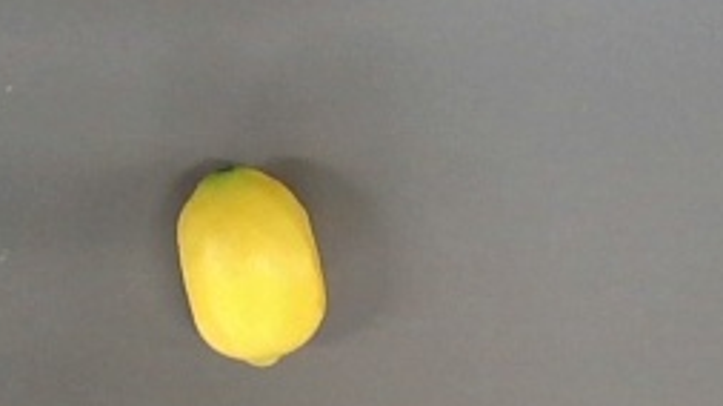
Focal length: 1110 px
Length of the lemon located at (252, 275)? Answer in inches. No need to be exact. 3 in
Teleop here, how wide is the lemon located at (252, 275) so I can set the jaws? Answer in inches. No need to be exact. 2 in
